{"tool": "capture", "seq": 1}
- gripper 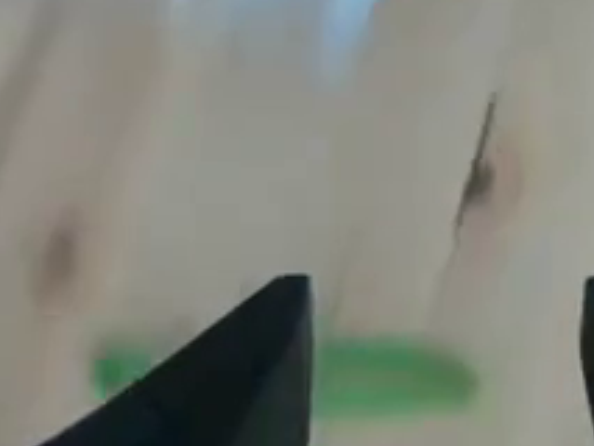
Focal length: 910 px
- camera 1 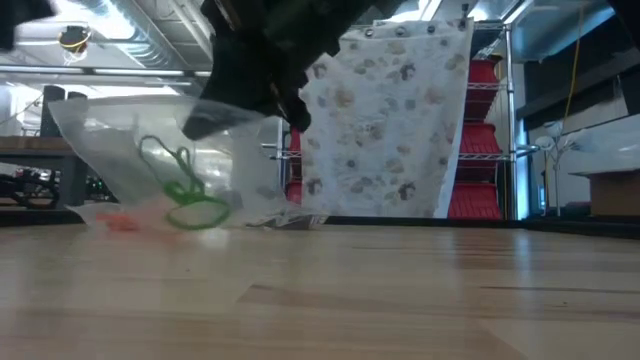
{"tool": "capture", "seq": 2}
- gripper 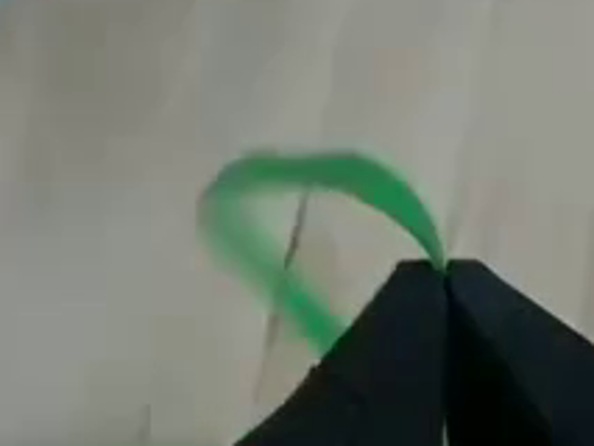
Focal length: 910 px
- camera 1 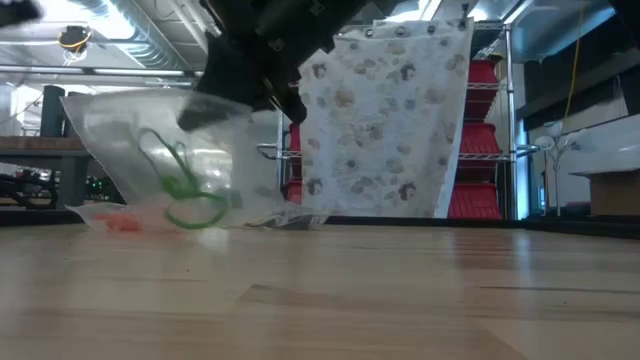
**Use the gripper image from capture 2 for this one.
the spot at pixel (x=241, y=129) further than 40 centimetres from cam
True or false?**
false

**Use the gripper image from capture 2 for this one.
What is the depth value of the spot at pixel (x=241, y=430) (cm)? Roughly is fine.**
Somewhere near 25 centimetres.

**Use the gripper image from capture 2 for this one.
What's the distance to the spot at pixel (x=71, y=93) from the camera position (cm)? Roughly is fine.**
Its depth is about 25 centimetres.

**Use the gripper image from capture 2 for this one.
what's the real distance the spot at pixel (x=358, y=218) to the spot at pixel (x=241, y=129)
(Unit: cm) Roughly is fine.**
Roughly 4 centimetres in a straight line.

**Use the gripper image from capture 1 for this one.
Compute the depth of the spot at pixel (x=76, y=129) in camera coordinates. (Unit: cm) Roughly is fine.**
I'd estimate 25 centimetres.

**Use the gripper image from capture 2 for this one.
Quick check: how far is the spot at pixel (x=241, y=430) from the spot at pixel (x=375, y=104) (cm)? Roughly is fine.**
It comes to 10 centimetres.

